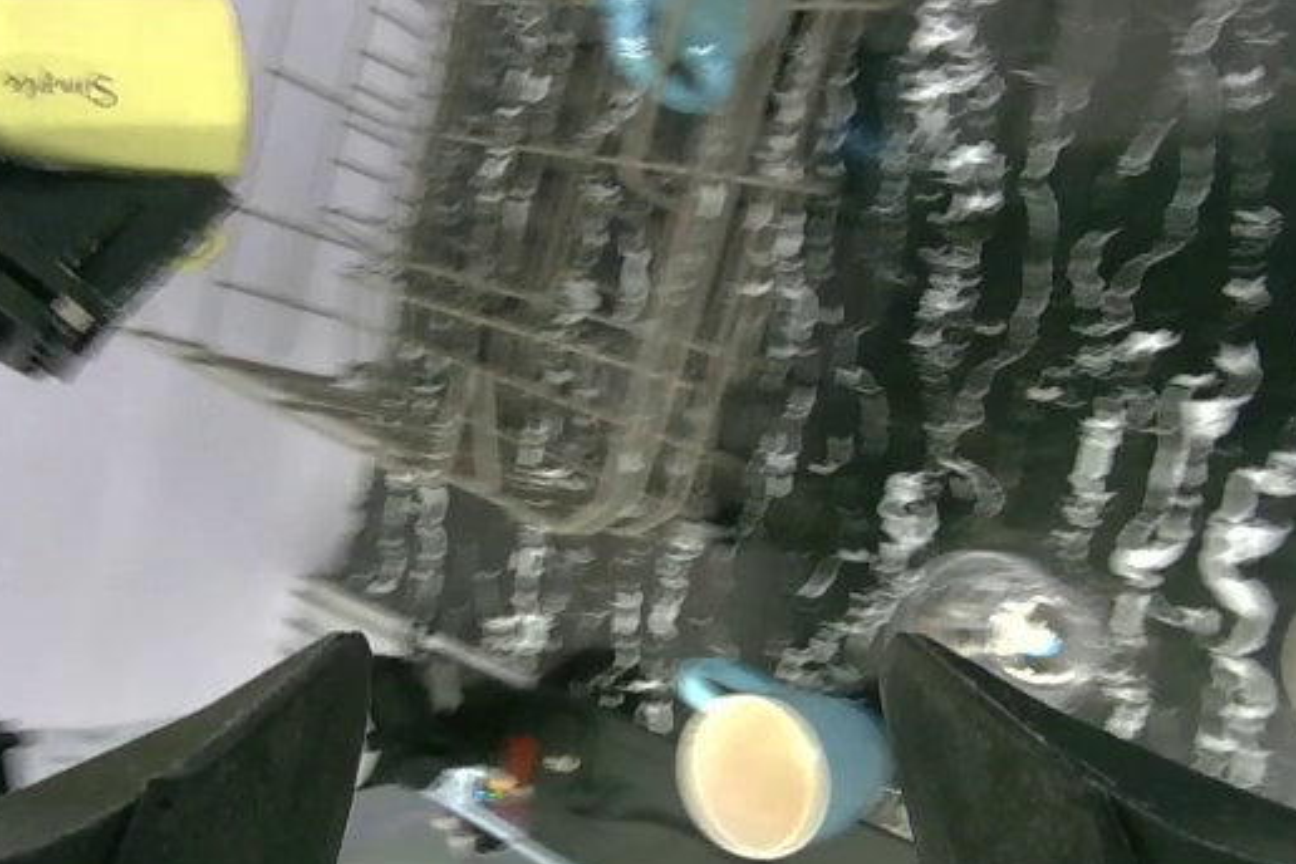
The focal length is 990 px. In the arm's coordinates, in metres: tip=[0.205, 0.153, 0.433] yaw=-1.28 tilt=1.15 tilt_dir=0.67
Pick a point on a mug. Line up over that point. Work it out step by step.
Mug: at (784, 767)
Going straight down, the gripper lands at: (1204, 658)
Error right in the image ~ -0.173 m
Error up in the image ~ -0.052 m
Image right, in the arm's axes = (cos(yaw), sin(yaw)) = (cos(-1.28), sin(-1.28)) = (0.287, -0.958)
Image up, in the arm's axes = (-sin(yaw), cos(yaw)) = (0.958, 0.287)
Move = error right * image right + error up * image up = -0.173 * (0.287, -0.958) + (-0.052) * (0.958, 0.287) = (-0.099, 0.151) m
Target = tip + move = (0.205, 0.153) + (-0.099, 0.151) = (0.106, 0.304) m
Distance to move = sqrt((-0.099)**2 + 0.151**2) = 0.181 m
Already lined up (within 0.02 m)? 0.181 >= 0.02, so no
